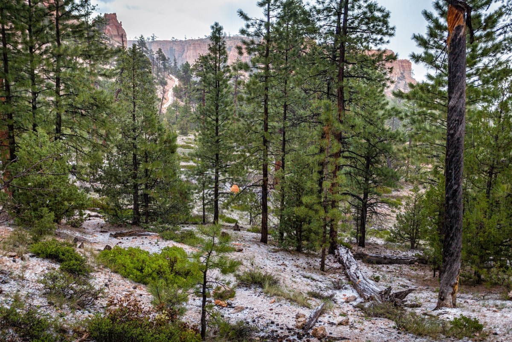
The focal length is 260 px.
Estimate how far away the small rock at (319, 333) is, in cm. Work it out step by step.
Endpoints: (311, 334), (325, 330)
Physical span ≈ 29.9 cm
Apparent span = sqrt((325 - 311)^2 + (334 - 330)^2) = 15 px
Distance = focal length * physical span / apparent span = 260 * 29.9 / 15 = 518.3 cm
